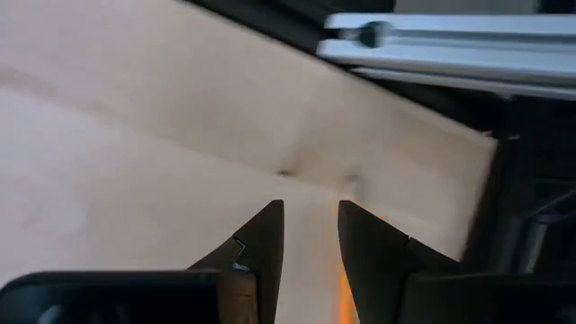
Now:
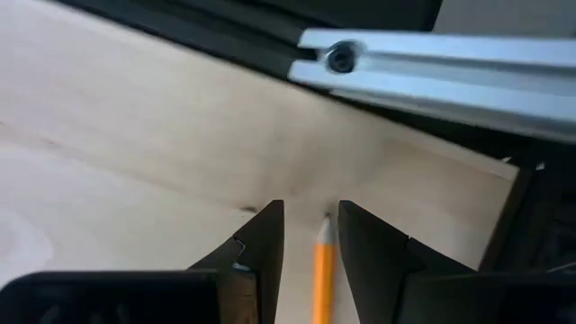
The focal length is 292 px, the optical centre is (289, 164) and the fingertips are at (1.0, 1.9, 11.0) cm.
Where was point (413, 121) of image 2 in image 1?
[416, 97]
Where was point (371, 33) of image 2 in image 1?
[396, 15]
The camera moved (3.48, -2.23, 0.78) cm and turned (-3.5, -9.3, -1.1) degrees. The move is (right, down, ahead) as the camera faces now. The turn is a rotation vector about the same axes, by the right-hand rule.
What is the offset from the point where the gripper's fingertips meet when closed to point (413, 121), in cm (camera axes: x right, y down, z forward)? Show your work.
In image 1: (416, 97)
Lens distortion: small
With the camera's turn undone = (416, 97) rotated by (3.5, 9.3, 1.1) degrees = (482, 74)
Disparity in x = 482 - 413 = 69 px
Pixels from centre = 482 - 289 = 193 px
Depth = (focal length × move right - pixels from centre × move ahead) / disparity = (292 × 3.48 - 193 × 0.78) / 69 = (1016.16 - 150.54) / 69 = 865.62 / 69 = 12.5 cm
Right of the camera = (x - centre x) × depth / focal length = (413 - 289) × 12.5 / 292 = 5.3 cm
Down from the camera = (y - centre y) × depth / focal length = (121 - 164) × 12.5 / 292 = -1.8 cm
From the fingertips = (right, down, depth) - fingertips = (5.3, -1.8, 12.5) - (1.0, 1.9, 11.0) = (4.3, -3.7, 1.5) cm
Would closing now pinch that exact spot? no
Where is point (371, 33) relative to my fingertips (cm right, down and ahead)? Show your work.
In image 1: (396, 15)
Lens distortion: small
With the camera's turn undone = (396, 15) rotated by (3.5, 9.3, 1.1) degrees = (462, -19)
Disparity in x = 462 - 371 = 91 px
Pixels from centre = 462 - 289 = 173 px
Depth = (focal length × move right - pixels from centre × move ahead) / disparity = (292 × 3.48 - 173 × 0.78) / 91 = (1016.16 - 134.94) / 91 = 881.22 / 91 = 9.7 cm
Right of the camera = (x - centre x) × depth / focal length = (371 - 289) × 9.7 / 292 = 2.7 cm
Down from the camera = (y - centre y) × depth / focal length = (33 - 164) × 9.7 / 292 = -4.4 cm
From the fingertips = (right, down, depth) - fingertips = (2.7, -4.4, 9.7) - (1.0, 1.9, 11.0) = (1.7, -6.3, -1.3) cm
Would closing now pinch that exact spot? no
